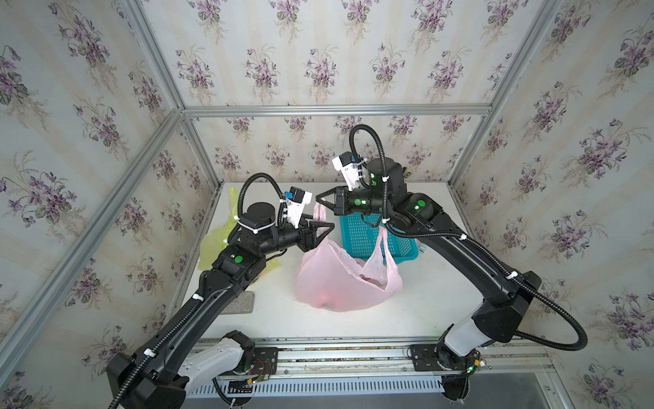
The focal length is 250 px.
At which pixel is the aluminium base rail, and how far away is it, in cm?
(352, 358), 75.6 cm
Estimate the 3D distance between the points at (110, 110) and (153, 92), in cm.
19.6
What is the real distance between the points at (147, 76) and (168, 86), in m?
0.07
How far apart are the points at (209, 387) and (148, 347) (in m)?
0.43
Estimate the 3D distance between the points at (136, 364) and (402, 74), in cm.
104.2
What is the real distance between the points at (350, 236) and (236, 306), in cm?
49.0
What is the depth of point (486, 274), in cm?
43.2
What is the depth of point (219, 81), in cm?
89.2
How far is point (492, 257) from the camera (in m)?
0.45
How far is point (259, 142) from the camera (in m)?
1.10
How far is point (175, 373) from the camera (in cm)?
45.4
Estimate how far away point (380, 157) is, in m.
0.46
